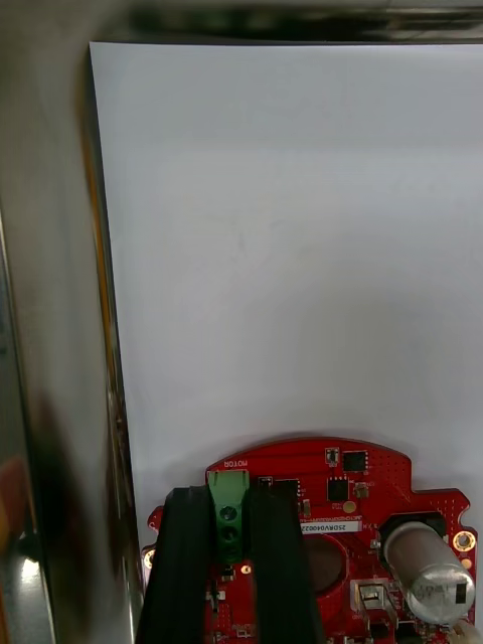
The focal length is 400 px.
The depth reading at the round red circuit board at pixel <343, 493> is 10.9 centimetres.
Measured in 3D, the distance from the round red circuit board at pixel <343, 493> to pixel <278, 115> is 10.1 centimetres.
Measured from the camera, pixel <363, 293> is 10.4 centimetres away.
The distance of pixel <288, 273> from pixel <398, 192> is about 3.4 centimetres.
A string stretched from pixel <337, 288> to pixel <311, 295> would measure 0.7 centimetres.
